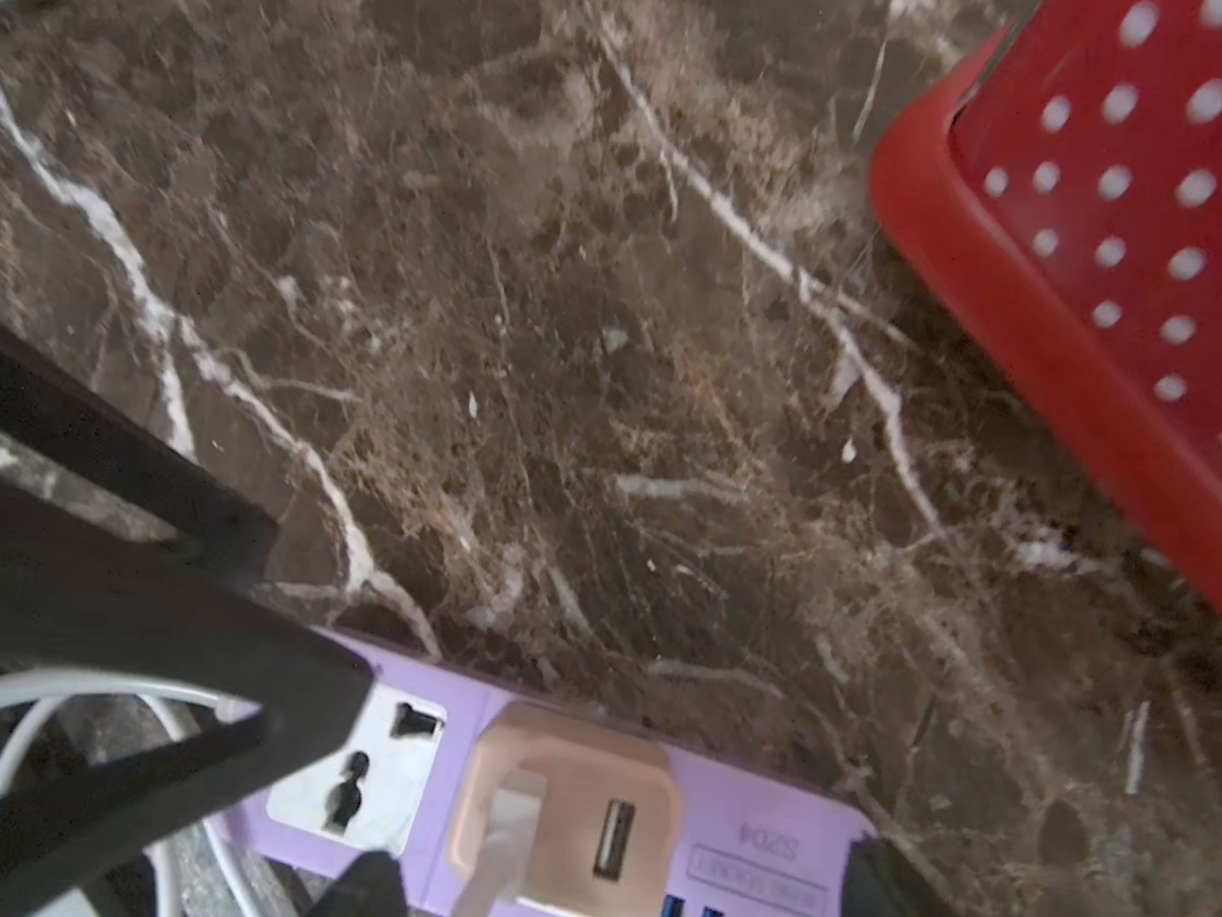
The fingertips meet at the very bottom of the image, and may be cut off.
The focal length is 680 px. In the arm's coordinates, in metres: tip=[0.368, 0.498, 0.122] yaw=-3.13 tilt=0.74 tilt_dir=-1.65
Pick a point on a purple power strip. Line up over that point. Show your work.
Purple power strip: at (764, 837)
Where the gripper would land: (614, 839)
Error right in the image ≈ 0.040 m
Error up in the image ≈ -0.007 m
Image right, in the arm's axes = (cos(yaw), sin(yaw)) = (cos(-3.13), sin(-3.13)) = (-1.000, -0.012)
Image up, in the arm's axes = (-sin(yaw), cos(yaw)) = (0.012, -1.000)
Move = error right × image right + error up × image up = 0.040 × (-1.000, -0.012) + (-0.007) × (0.012, -1.000) = (-0.040, 0.007) m
Target = tip + move = (0.368, 0.498) + (-0.040, 0.007) = (0.328, 0.505) m
Distance to move = √((-0.040)² + 0.007²) = 0.041 m
Already lined up (within 0.02 m)? 0.041 ≥ 0.02, so no
